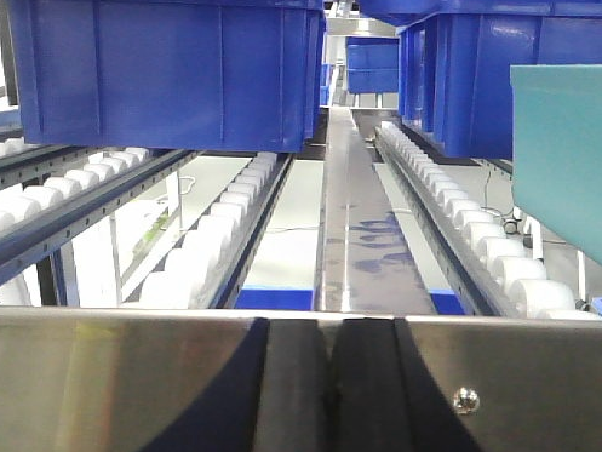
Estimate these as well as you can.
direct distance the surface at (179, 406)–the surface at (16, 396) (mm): 49
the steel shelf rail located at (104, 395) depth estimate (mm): 190
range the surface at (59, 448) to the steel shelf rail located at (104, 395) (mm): 20
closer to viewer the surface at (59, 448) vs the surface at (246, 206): surface at (59, 448)
